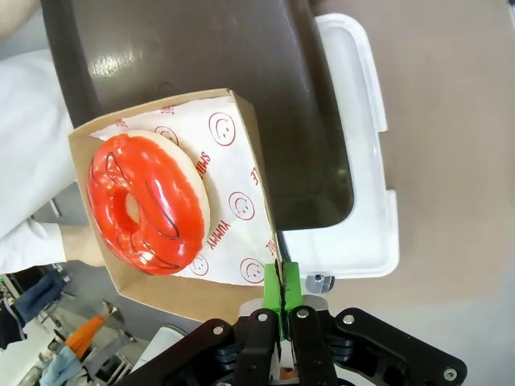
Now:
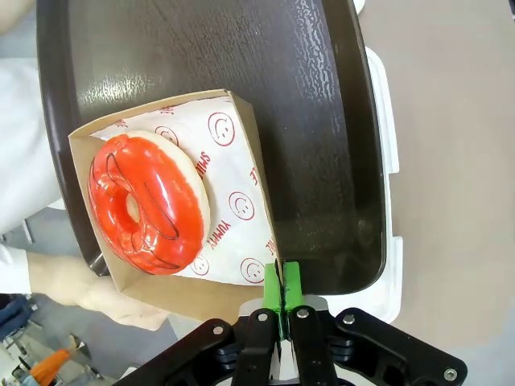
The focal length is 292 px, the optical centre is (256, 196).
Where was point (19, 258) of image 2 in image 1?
[53, 231]
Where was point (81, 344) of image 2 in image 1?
[114, 309]
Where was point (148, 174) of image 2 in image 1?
moved
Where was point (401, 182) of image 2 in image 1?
[392, 137]
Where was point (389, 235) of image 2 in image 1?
[382, 189]
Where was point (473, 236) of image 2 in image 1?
[465, 191]
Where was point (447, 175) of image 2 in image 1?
[436, 133]
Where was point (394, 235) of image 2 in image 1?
[387, 188]
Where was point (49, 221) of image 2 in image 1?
[74, 193]
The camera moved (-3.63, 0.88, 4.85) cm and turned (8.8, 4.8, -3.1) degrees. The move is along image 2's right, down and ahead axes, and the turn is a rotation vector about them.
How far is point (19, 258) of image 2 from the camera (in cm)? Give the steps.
Same point in image 1: (53, 231)
Lens distortion: too large to triangulate
Depth by eye ≈ 38.1 cm
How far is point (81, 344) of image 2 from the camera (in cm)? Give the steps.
Same point in image 1: (114, 309)
Lens distortion: too large to triangulate
Depth by eye ≈ 282.2 cm
